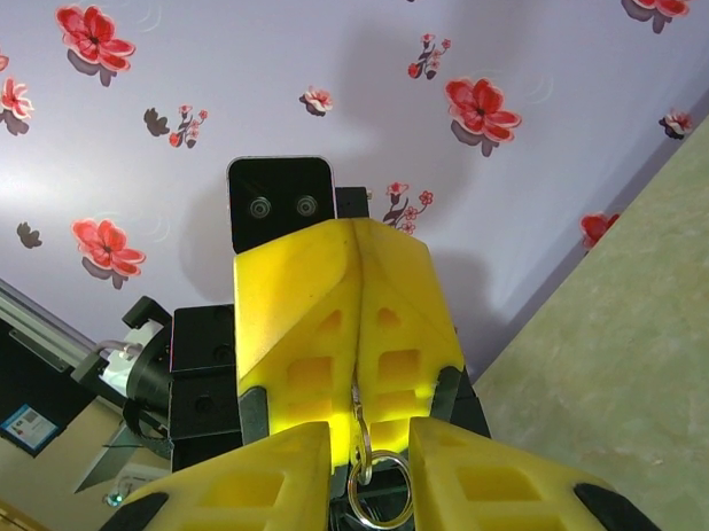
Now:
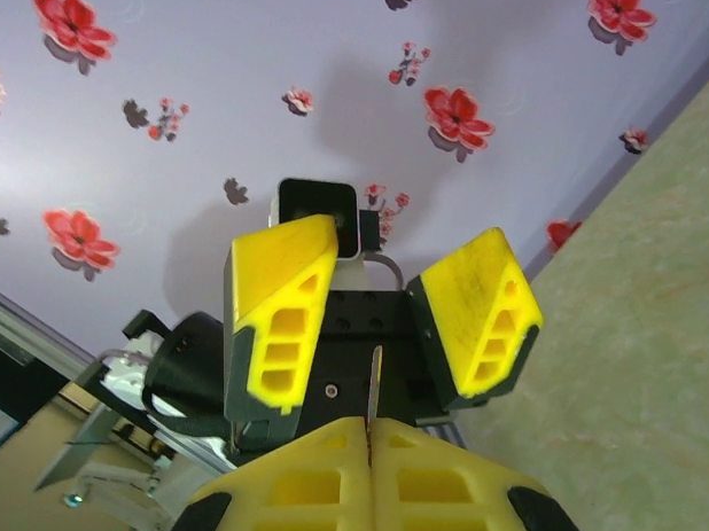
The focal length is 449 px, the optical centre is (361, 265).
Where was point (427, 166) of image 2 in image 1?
[451, 162]
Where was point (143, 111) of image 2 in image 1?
[163, 119]
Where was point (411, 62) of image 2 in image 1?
[430, 54]
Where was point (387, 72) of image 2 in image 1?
[406, 66]
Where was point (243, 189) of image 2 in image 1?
hidden
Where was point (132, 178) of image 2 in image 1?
[155, 186]
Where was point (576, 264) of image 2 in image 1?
[613, 260]
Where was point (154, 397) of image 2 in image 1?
moved
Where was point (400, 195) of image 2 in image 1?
[424, 193]
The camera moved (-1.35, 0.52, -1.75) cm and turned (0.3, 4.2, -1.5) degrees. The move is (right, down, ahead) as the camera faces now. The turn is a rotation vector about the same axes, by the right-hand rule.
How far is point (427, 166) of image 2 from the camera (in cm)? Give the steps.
Match in image 1: (451, 162)
Lens distortion: small
Without the rotation = (451, 162) rotated by (-0.3, -4.2, 1.5) degrees = (420, 168)
Parallax in x = 420 - 427 = -7 px, too small to triangulate
Depth by eye ≈ 67.1 cm
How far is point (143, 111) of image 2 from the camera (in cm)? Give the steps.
Match in image 1: (163, 119)
Lens distortion: small
Without the rotation = (163, 119) rotated by (-0.3, -4.2, 1.5) degrees = (127, 111)
Parallax in x = 127 - 143 = -16 px
Pixels from centre = 127 - 361 = -234 px
Depth = (focal length × move right - pixels from centre × move ahead) / parallax = (449 × (-1.35) - (-234) × (-1.75)) / (-16) = (-606.15 - 409.5) / (-16) = -1015.65 / (-16) = 63.5 cm
